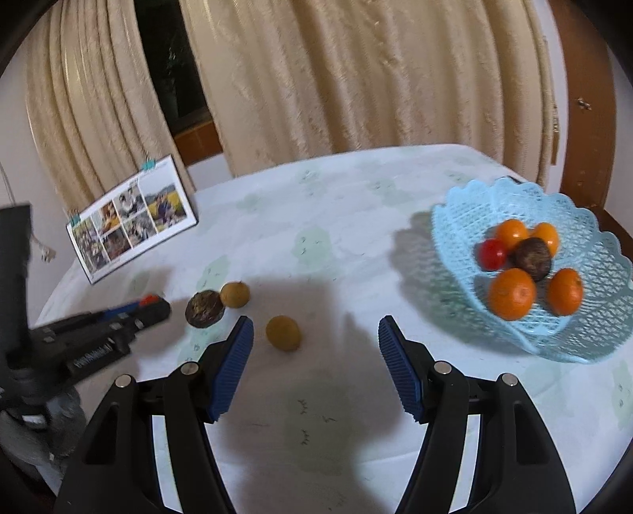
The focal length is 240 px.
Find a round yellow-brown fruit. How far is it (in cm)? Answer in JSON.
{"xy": [282, 329], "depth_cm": 17.3}
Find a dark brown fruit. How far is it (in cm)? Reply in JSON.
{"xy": [205, 307], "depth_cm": 20.6}
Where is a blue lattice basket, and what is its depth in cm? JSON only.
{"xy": [462, 214], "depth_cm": 19.9}
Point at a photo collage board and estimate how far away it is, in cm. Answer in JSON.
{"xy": [148, 209], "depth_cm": 36.9}
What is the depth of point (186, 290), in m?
0.27
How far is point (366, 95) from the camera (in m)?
0.59
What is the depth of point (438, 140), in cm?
67.1
